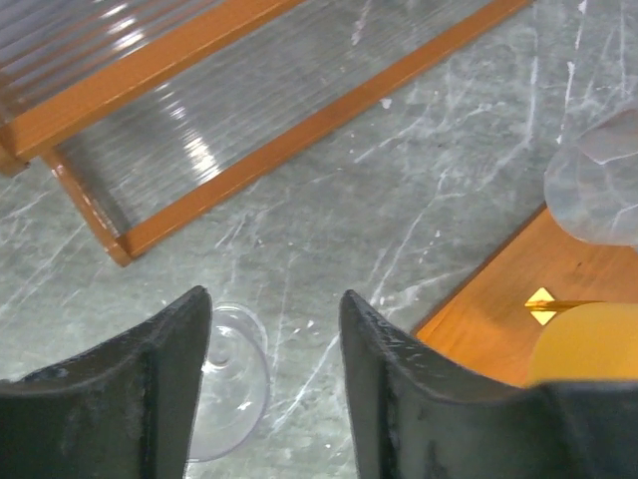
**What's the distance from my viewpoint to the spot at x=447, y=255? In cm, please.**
40.3 centimeters, roughly.

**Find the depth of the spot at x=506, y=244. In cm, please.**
About 39.8 centimeters.

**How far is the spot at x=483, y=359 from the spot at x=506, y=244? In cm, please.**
Just about 10.5 centimeters.

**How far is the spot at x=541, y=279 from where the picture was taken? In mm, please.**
About 392 millimeters.

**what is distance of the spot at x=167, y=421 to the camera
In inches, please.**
Maybe 3.6 inches.

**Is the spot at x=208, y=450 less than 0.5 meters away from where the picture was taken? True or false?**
true

